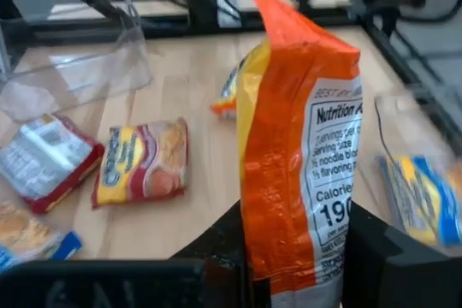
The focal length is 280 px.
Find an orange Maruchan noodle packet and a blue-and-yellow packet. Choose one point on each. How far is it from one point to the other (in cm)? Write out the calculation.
Orange Maruchan noodle packet: pixel (299, 98), depth ≈ 6.7 cm
Blue-and-yellow packet: pixel (441, 213), depth ≈ 31.0 cm
Offset in the image plane ≈ 21.1 cm
Depth offset = 31.0 − 6.7 = 24.3 cm
Distance = √(offset in the image plane² + depth offset²) = √(21.1² + 24.3²) = 32.2 cm
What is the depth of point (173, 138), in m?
0.38
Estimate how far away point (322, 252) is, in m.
0.07
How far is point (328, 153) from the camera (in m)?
0.07
